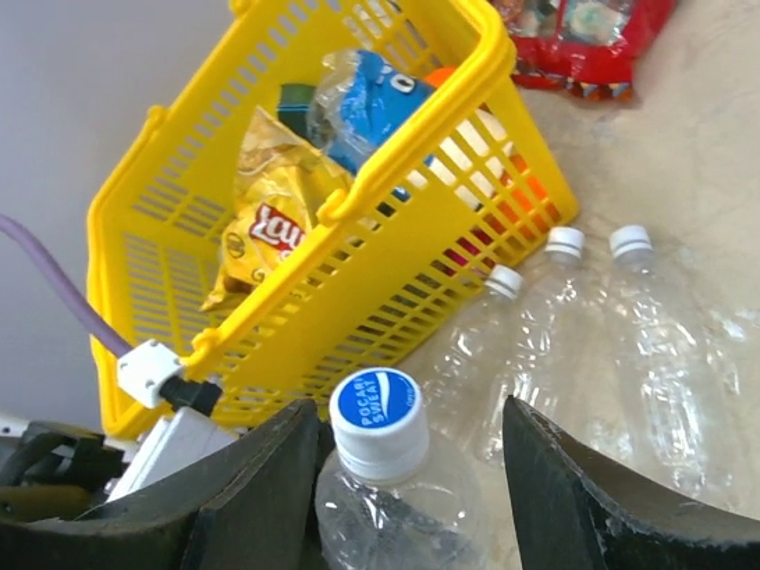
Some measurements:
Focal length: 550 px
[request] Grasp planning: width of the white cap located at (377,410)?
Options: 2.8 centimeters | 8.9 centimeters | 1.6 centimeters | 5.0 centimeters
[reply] 2.8 centimeters
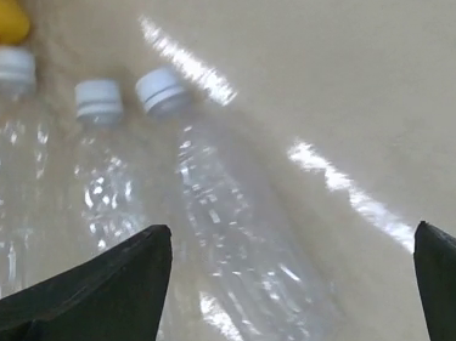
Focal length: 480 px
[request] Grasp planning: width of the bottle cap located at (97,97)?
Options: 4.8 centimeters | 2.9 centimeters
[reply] 2.9 centimeters
